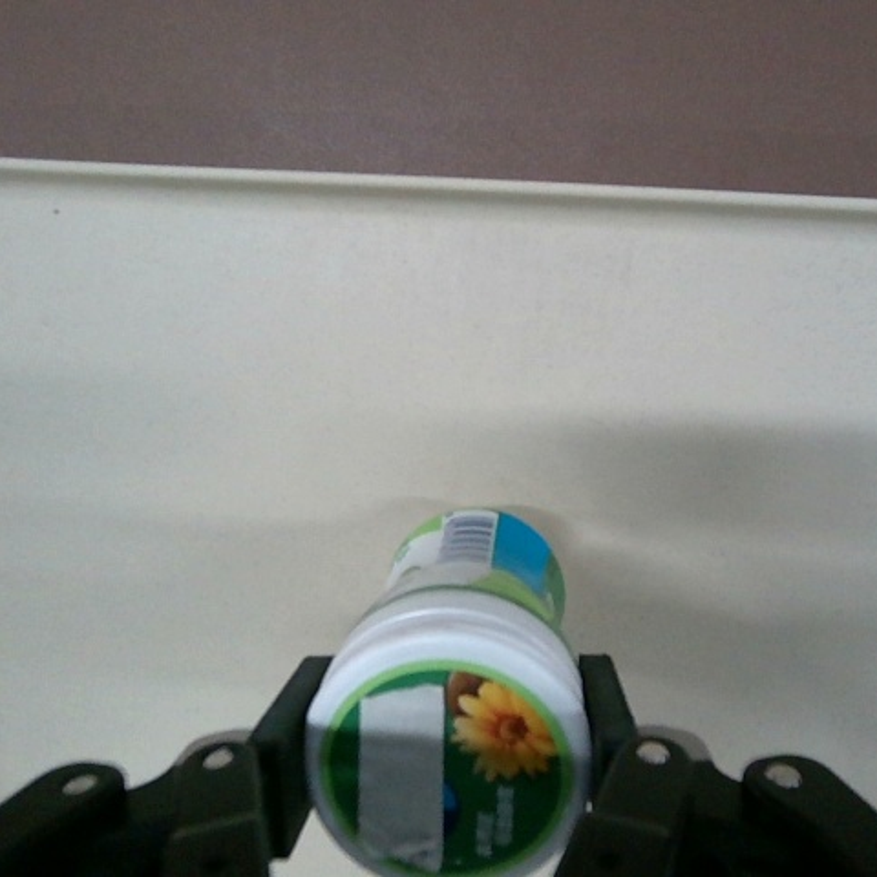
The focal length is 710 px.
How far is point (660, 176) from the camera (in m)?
0.210
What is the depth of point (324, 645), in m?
0.244
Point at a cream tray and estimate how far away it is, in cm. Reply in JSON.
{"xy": [771, 349], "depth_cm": 21.4}
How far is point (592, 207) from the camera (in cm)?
21.2
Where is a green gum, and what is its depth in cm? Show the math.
Location: (454, 753)
Edge pixels: (315, 693), (581, 693)
Apparent span = 581 - 315 = 266 px
Real span ~ 4.9 cm
Distance from the camera = focal length * real span / apparent span = 710 * 4.9 / 266 = 13.1 cm
